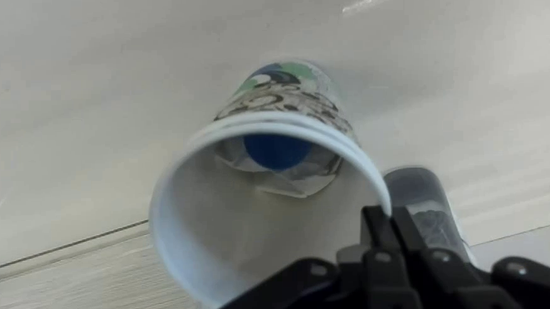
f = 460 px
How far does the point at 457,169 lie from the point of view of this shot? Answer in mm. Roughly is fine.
302 millimetres.

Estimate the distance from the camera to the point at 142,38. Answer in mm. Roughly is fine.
256 millimetres.

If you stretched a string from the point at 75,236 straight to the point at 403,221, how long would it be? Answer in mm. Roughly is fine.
271 millimetres.

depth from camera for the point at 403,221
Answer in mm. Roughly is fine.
150 millimetres.

